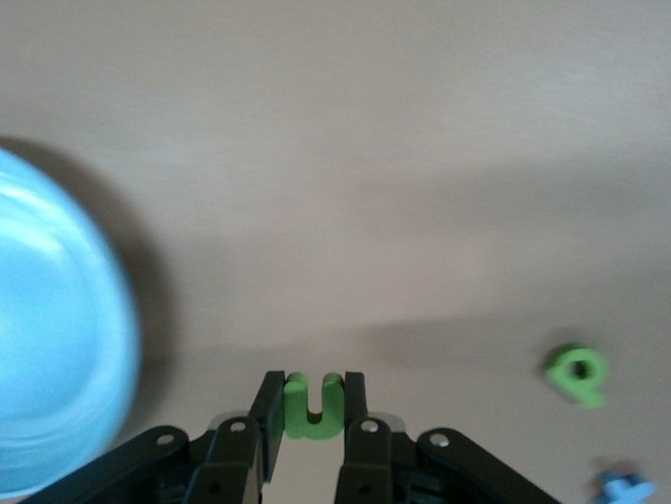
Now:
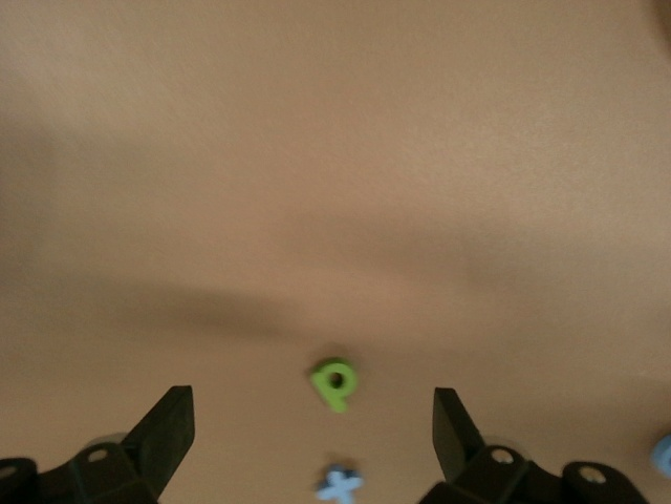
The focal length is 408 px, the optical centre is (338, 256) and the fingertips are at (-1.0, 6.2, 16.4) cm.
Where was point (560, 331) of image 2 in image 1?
out of view
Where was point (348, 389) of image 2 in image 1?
[598, 377]
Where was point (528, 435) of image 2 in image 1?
out of view
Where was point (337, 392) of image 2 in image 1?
[585, 383]
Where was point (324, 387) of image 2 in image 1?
[568, 382]
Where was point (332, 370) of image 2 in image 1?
[571, 359]
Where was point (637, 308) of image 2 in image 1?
out of view
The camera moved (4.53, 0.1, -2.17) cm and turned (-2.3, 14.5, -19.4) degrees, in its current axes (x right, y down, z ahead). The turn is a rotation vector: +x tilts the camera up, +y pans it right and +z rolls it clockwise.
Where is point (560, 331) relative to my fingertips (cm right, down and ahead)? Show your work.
Match in image 1: out of view, so can't triangulate
Depth by eye ≈ 27.0 cm
Right of the camera = (x − centre x) × depth ÷ focal length = (560 − 338) × 27.0 ÷ 408 = 14.7 cm
Down from the camera = (y − centre y) × depth ÷ focal length = (331 − 256) × 27.0 ÷ 408 = 5.0 cm
From the fingertips = (right, down, depth) − fingertips = (14.7, 5.0, 27.0) − (-1.0, 6.2, 16.4) = (15.7, -1.2, 10.6) cm
Between the fingers? no
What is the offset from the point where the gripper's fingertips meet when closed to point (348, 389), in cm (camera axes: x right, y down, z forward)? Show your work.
Match in image 1: (598, 377)
Lens distortion: small
With the camera's turn undone = (598, 377) rotated by (2.3, -14.5, 19.4) degrees = (426, 402)
Shift in x = 426 − 348 = 78 px
Pixels from centre = 426 − 338 = 88 px
Depth = (focal length × move right − pixels from centre × move ahead) ÷ shift = (408 × 4.53 − 88 × (-2.17)) ÷ 78 = (1848.24 − (-190.96)) ÷ 78 = 2039.2 ÷ 78 = 26.1 cm
Right of the camera = (x − centre x) × depth ÷ focal length = (348 − 338) × 26.1 ÷ 408 = 0.6 cm
Down from the camera = (y − centre y) × depth ÷ focal length = (389 − 256) × 26.1 ÷ 408 = 8.5 cm
From the fingertips = (right, down, depth) − fingertips = (0.6, 8.5, 26.1) − (-1.0, 6.2, 16.4) = (1.6, 2.3, 9.7) cm
Between the fingers? no
